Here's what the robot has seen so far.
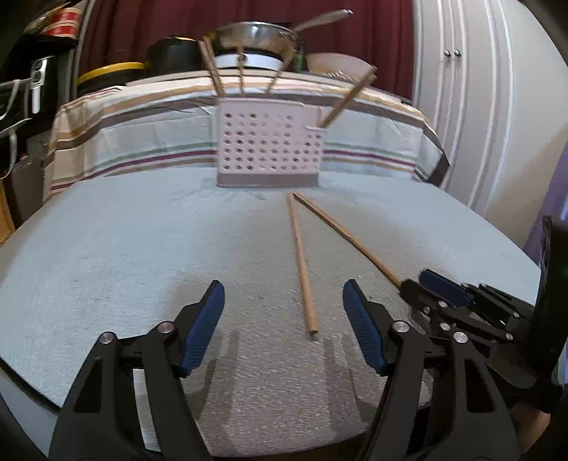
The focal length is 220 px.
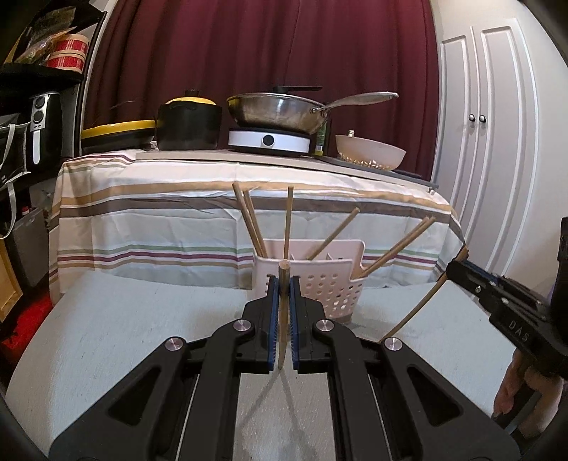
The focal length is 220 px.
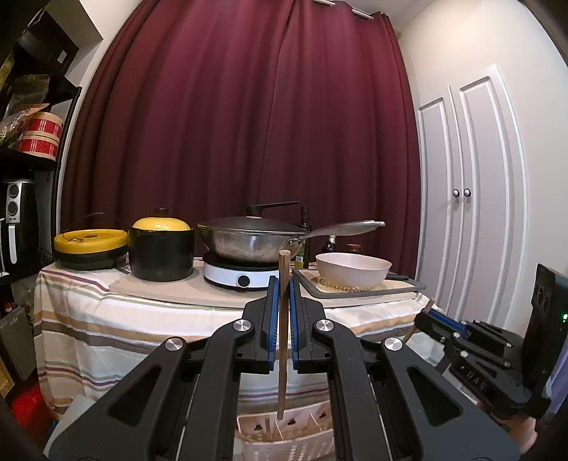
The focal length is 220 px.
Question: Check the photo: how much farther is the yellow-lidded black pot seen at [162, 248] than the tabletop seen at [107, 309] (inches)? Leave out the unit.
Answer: 6.4

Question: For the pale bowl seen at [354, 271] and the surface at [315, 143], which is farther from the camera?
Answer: surface at [315, 143]

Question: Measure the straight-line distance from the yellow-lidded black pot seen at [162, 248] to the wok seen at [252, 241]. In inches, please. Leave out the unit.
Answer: 10.1

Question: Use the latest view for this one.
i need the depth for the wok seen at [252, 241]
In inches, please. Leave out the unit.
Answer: 19.9

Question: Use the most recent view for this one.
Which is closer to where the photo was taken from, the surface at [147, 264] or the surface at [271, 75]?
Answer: surface at [147, 264]

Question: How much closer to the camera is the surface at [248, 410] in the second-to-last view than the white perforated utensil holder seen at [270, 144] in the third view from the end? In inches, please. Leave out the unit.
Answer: 5.2

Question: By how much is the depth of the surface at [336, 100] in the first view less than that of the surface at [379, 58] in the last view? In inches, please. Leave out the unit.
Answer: 15.4

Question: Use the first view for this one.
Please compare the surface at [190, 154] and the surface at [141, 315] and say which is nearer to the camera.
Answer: surface at [141, 315]

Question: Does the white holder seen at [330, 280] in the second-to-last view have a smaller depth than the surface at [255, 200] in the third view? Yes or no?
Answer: Yes.

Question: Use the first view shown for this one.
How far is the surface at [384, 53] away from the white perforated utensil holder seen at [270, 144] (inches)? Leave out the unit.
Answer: 38.9

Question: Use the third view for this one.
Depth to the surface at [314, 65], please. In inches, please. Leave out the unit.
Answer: 34.3

